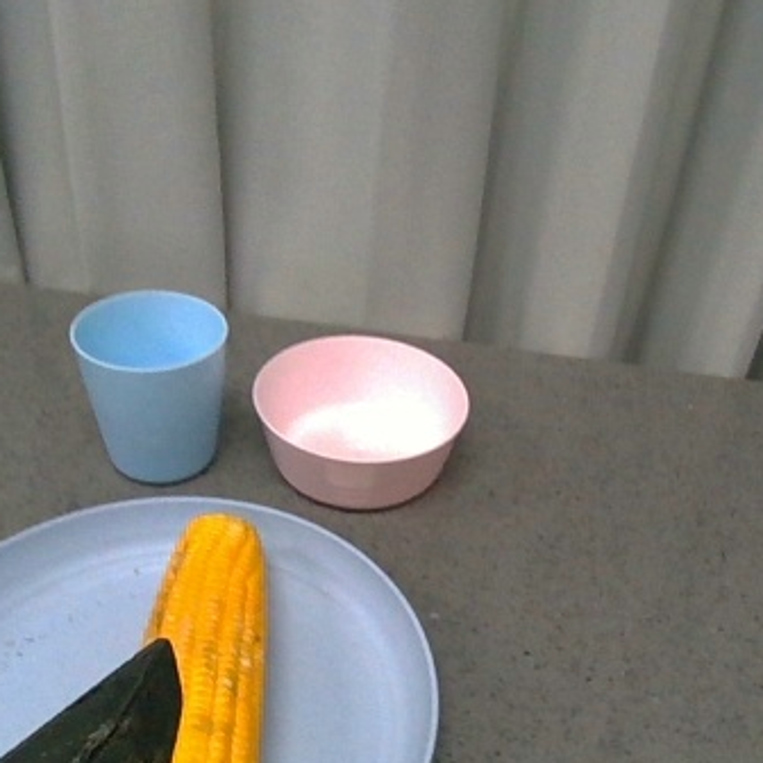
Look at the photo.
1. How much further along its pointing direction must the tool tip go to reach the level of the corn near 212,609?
21.0 centimeters
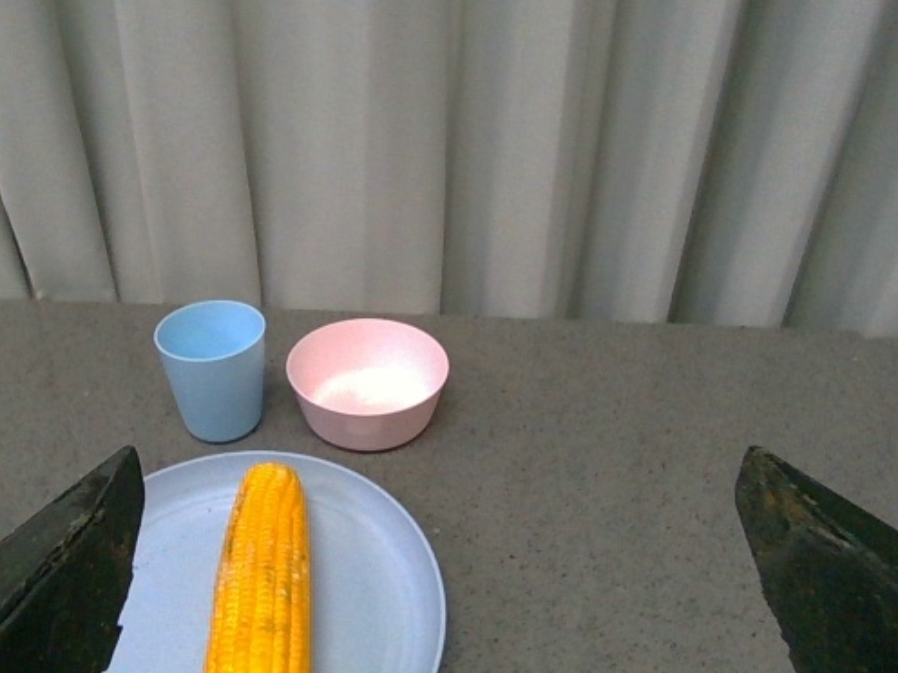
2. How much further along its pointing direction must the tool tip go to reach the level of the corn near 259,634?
13.8 centimeters
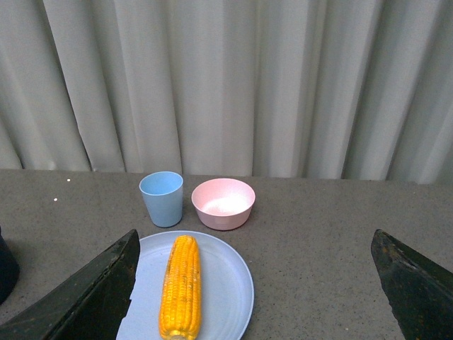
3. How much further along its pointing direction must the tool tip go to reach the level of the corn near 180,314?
12.2 centimeters
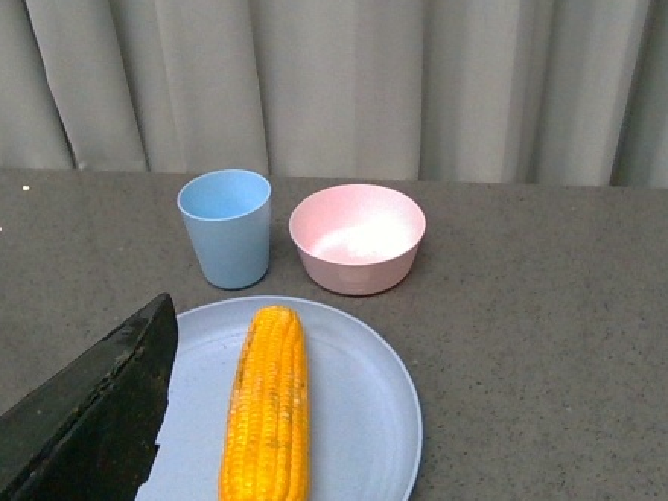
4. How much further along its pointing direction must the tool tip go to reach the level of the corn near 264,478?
12.3 centimeters
